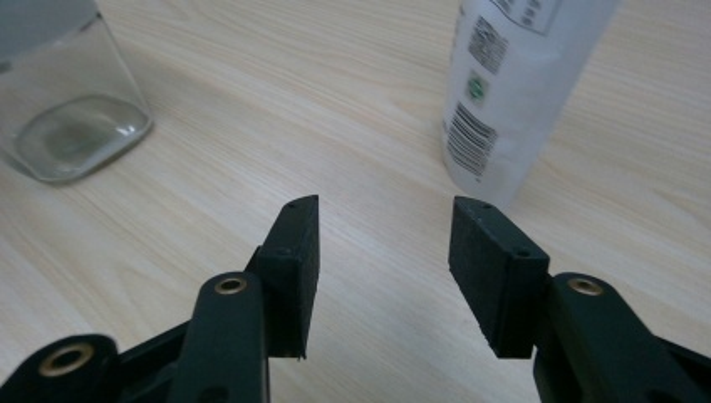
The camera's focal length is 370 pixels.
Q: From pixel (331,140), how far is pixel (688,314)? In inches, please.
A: 7.5 inches
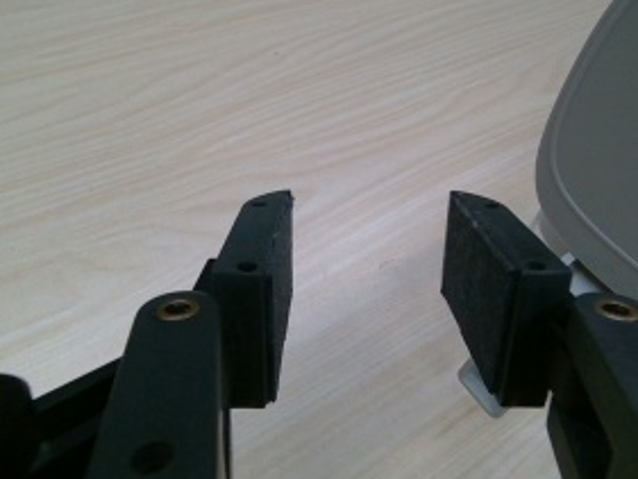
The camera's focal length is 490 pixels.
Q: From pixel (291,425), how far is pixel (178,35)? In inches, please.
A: 11.2 inches
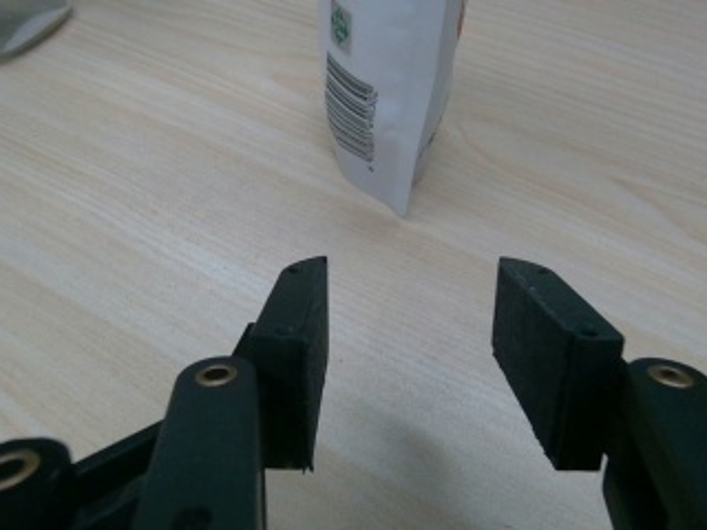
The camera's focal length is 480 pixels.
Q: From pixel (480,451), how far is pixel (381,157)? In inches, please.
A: 3.8 inches
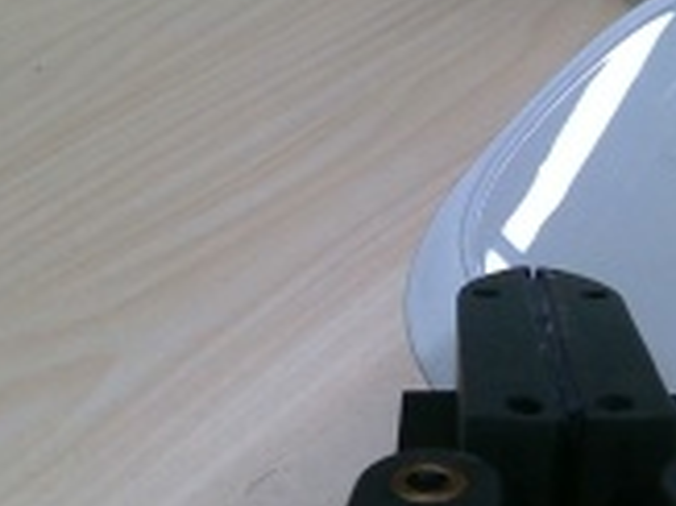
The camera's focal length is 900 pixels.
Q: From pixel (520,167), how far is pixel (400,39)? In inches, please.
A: 8.3 inches
